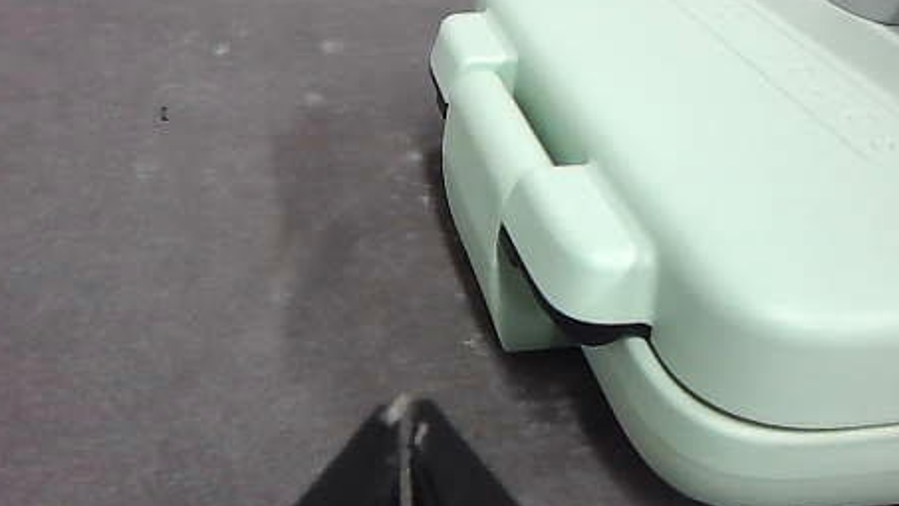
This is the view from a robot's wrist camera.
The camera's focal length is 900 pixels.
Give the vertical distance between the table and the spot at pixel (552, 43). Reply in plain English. It's 3.5 inches up.
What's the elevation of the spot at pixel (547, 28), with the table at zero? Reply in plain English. Its height is 3.5 inches.
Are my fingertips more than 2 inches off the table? Yes
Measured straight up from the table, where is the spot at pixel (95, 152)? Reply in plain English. Its height is 0.0 inches.
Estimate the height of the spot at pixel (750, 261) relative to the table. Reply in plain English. Its height is 3.4 inches.
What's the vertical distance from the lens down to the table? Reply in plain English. It's 8.3 inches up.
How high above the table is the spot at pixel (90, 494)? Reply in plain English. It's 0.0 inches up.
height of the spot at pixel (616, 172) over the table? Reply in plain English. It's 3.4 inches up.
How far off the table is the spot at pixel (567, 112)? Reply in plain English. It's 3.3 inches up.
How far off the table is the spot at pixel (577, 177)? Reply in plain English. Its height is 3.2 inches.
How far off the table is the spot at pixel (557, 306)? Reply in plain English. It's 2.4 inches up.
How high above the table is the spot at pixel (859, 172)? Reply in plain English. It's 3.5 inches up.
